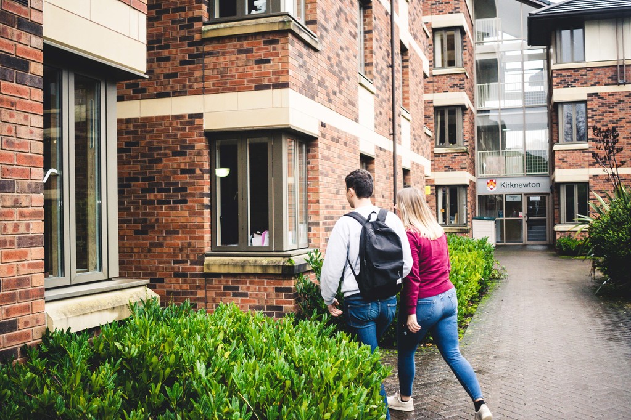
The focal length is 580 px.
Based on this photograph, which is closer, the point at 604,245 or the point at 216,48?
the point at 216,48

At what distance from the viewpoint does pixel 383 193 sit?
12.7 meters

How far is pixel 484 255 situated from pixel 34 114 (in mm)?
13307

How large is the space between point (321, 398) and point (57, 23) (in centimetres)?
330

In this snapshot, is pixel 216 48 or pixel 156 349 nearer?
pixel 156 349

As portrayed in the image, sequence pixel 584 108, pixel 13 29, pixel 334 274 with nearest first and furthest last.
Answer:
pixel 13 29 < pixel 334 274 < pixel 584 108

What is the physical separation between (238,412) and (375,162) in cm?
947

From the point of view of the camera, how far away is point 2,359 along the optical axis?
11.5 ft

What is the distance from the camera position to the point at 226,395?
3135 mm

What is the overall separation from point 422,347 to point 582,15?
21189 millimetres

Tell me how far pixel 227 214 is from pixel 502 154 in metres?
28.1

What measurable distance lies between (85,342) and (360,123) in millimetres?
7959

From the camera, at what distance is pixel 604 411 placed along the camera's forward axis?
17.7 ft

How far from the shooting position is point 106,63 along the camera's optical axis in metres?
4.78

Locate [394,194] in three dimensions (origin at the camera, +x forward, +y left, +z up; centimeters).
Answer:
(1358, -183, 35)

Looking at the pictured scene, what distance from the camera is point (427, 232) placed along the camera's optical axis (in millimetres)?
4926

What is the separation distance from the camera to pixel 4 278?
355 centimetres

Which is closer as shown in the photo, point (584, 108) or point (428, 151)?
point (428, 151)

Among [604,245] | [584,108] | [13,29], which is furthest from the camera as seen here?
[584,108]

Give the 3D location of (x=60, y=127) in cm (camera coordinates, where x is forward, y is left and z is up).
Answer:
(452, 197, 64)

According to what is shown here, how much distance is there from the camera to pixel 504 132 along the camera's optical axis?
33.8 metres

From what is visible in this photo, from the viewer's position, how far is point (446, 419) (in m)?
5.17

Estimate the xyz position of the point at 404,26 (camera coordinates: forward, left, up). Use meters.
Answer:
(14.95, -2.29, 4.71)
